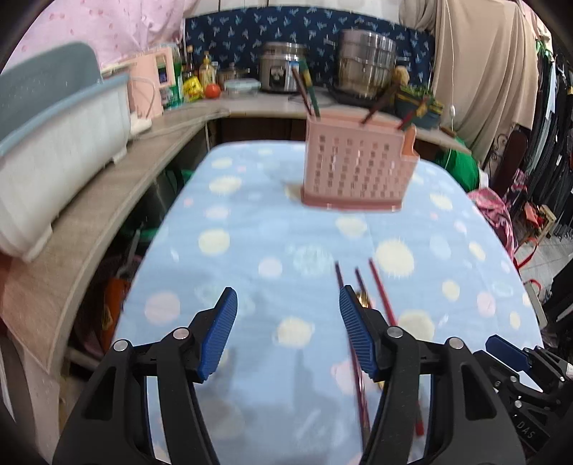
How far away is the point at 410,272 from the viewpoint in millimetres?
271

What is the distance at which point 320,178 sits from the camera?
32.5 cm

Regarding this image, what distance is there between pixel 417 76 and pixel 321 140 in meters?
1.170

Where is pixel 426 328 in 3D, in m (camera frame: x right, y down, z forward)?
(0.171, 0.118, 0.212)

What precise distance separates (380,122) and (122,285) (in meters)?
0.561

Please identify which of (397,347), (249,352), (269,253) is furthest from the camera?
(269,253)

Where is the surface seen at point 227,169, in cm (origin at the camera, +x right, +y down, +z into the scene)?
(-12.5, -13.2, 44.1)

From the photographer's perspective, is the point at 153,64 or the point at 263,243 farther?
the point at 153,64

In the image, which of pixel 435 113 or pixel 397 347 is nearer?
pixel 397 347

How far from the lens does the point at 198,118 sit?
0.509 meters

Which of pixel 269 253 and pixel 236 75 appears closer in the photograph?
pixel 269 253

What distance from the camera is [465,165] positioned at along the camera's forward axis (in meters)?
0.820

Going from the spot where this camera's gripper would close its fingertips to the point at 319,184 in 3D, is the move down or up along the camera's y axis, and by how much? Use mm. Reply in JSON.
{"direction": "up", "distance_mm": 108}

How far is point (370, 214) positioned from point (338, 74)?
2.639 ft

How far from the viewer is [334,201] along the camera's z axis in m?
0.351

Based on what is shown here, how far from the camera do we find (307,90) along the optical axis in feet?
0.907

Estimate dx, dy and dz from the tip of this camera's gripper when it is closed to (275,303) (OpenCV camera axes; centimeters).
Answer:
(-1.3, 4.5, 10.9)

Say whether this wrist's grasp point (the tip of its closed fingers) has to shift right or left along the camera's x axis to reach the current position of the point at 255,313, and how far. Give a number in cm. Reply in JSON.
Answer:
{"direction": "left", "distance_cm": 3.5}

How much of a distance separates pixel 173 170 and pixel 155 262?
0.474m

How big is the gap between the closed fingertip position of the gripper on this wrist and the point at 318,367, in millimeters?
120

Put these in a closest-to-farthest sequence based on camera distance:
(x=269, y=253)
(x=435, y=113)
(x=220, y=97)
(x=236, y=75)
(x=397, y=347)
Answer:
(x=397, y=347) → (x=269, y=253) → (x=435, y=113) → (x=220, y=97) → (x=236, y=75)

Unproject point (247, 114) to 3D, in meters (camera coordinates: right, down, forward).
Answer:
(-0.133, -0.395, 0.655)

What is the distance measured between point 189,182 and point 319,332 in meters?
0.367

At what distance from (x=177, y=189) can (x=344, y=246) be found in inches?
23.86

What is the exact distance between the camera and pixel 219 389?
165 mm

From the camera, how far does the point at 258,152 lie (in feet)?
1.646

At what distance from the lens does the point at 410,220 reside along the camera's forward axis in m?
0.345
